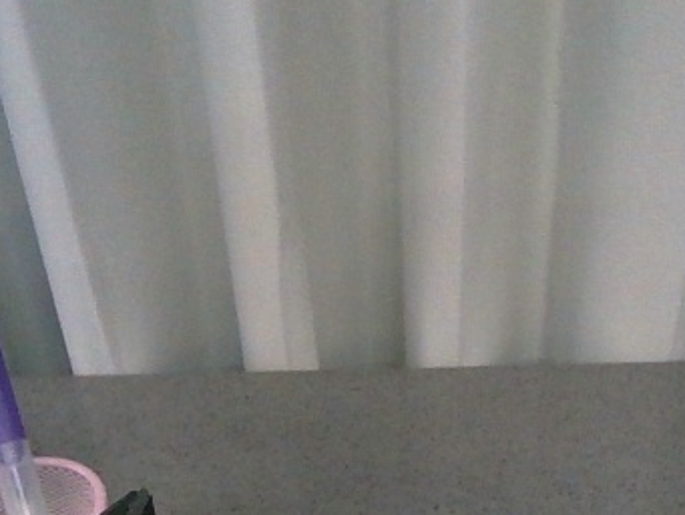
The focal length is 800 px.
[request] Does the surface at (446, 93) fall at a range of less than 300 millimetres from the camera? Reply YES or NO.
[reply] NO
[request] Estimate how far from the lens the surface at (671, 5) is. Use mm.
[reply] 540
[request] Tell me the distance between the camera and the surface at (129, 302). Use mm.
[reply] 668
[request] Are the camera and the surface at (463, 292) separated by more than 400 millimetres? Reply YES or NO.
[reply] YES
[request] What depth does the camera see the surface at (203, 49) at? Use mm.
[reply] 576
[request] Let me know the depth of the surface at (266, 208). Use mm.
[reply] 607
[request] The surface at (581, 17) is how far from the camera? Use mm.
[reply] 574
